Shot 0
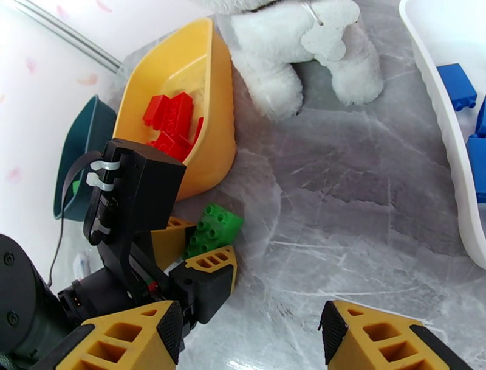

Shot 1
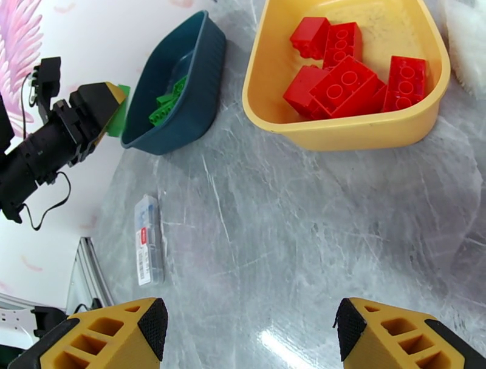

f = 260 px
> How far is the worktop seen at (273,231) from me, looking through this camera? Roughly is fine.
about 223mm
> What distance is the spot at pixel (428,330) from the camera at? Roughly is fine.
about 55mm
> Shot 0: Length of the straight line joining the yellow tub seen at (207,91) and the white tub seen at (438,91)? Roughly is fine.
about 184mm
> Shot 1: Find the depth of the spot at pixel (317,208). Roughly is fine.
about 203mm
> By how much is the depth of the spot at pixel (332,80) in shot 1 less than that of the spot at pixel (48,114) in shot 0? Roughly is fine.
322mm
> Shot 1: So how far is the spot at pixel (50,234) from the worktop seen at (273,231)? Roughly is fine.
about 598mm
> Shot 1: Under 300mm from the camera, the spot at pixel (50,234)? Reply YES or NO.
NO
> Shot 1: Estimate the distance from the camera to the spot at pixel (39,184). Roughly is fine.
about 203mm
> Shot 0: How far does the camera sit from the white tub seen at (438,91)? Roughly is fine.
about 115mm
